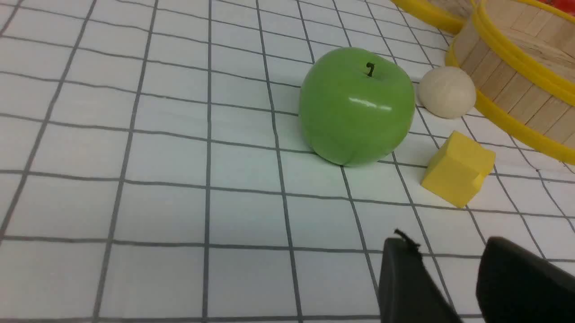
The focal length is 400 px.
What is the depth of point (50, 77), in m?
0.264
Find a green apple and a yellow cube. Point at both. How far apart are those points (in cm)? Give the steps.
Green apple: pixel (356, 95), depth: about 24.7 cm
Yellow cube: pixel (460, 166), depth: about 28.2 cm
Gap in the image plane: about 8.9 cm
Depth gap = 28.2 - 24.7 = 3.5 cm
Distance = sqrt(gap in the image plane^2 + depth gap^2) = sqrt(8.9^2 + 3.5^2) = 9.6 cm
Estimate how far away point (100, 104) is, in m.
0.263
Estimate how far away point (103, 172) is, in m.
0.230
